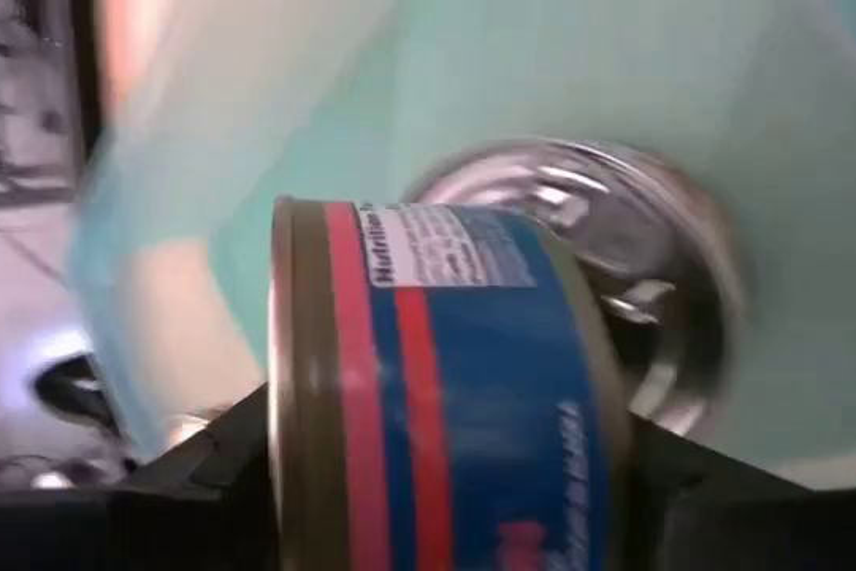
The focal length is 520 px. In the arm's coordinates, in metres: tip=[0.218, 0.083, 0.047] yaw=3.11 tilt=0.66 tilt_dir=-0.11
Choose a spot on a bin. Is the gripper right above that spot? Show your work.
Bin: at (804, 159)
Going straight down, the gripper lands at: (524, 304)
Gap right in the image ~ 0.059 m
Gap up in the image ~ 0.045 m
Image right, in the arm's axes = (cos(yaw), sin(yaw)) = (cos(3.11), sin(3.11)) = (-1.000, 0.032)
Image up, in the arm's axes = (-sin(yaw), cos(yaw)) = (-0.032, -1.000)
Move = gap right * image right + gap up * image up = 0.059 * (-1.000, 0.032) + 0.045 * (-0.032, -1.000) = (-0.060, -0.043) m
New position = tip + move = (0.218, 0.083) + (-0.060, -0.043) = (0.158, 0.040) m
Distance to move = sqrt((-0.060)**2 + (-0.043)**2) = 0.074 m
Lined up (within 0.02 m)? 0.074 >= 0.02, so no
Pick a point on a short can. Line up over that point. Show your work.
Short can: at (439, 395)
Going straight down, the gripper lands at: (524, 304)
Gap right in the image ~ 0.025 m (measured in the arm's xy plane; from this camera angle, the point appears left of the landing spot)
Gap up in the image ~ 0.019 m (measured in the arm's xy plane; from this camera angle, the point appears below the landing spot)
Image right, in the arm's axes = (cos(yaw), sin(yaw)) = (cos(3.11), sin(3.11)) = (-1.000, 0.032)
Image up, in the arm's axes = (-sin(yaw), cos(yaw)) = (-0.032, -1.000)
Move = gap right * image right + gap up * image up = 0.025 * (-1.000, 0.032) + 0.019 * (-0.032, -1.000) = (-0.026, -0.018) m
New position = tip + move = (0.218, 0.083) + (-0.026, -0.018) = (0.192, 0.065) m
Distance to move = sqrt((-0.026)**2 + (-0.018)**2) = 0.032 m
Lined up before moving (within 0.02 m)? 0.032 >= 0.02, so no
